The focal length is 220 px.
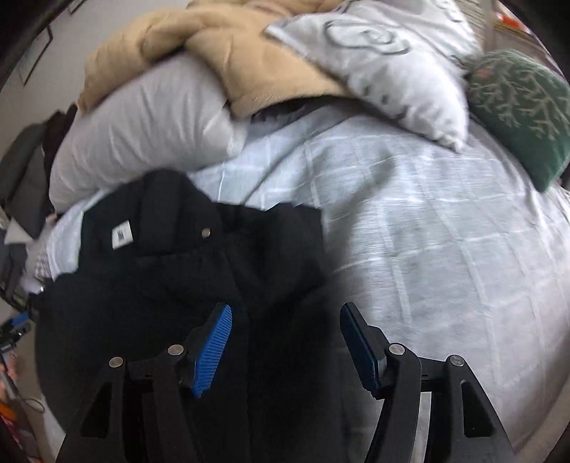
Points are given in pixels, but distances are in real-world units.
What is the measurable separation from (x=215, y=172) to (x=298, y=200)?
0.152 m

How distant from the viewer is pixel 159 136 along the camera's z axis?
11.70 inches

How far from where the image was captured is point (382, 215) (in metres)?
0.195

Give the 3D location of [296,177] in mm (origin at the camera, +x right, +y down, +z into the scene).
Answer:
(15, -83, 272)

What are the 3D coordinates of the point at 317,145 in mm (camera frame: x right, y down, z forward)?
(47, -140, 293)

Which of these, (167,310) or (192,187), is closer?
(167,310)

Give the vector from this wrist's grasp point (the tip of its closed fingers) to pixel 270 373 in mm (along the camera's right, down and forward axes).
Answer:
(-11, 53, 4)

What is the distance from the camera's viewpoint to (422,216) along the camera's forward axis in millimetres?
183

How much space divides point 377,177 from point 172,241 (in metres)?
0.256

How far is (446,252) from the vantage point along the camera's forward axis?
15.3 cm

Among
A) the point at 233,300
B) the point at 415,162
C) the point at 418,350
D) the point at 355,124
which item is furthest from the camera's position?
the point at 355,124

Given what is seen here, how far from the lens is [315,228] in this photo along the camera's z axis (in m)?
0.203

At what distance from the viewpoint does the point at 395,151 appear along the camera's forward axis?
0.806 feet

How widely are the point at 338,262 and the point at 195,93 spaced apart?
316mm

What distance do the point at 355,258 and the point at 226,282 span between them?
11.0cm

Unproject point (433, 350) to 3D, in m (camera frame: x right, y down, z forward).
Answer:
(0.102, 0.074, 0.113)

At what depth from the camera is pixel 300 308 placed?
0.159 m

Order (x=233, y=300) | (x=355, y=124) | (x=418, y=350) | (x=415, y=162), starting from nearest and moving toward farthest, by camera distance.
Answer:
(x=418, y=350), (x=233, y=300), (x=415, y=162), (x=355, y=124)

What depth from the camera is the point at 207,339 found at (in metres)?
0.082

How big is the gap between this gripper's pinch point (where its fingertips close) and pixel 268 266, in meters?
0.056

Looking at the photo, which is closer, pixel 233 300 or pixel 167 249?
pixel 233 300

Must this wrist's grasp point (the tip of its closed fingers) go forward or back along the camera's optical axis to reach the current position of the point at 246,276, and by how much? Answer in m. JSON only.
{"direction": "forward", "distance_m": 0.051}

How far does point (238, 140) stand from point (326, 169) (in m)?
0.152

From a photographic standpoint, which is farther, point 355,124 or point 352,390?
point 355,124

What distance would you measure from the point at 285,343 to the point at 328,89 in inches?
12.84

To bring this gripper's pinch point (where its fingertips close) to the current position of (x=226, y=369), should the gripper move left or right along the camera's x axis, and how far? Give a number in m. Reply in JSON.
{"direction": "left", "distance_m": 0.043}

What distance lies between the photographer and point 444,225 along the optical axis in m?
0.170
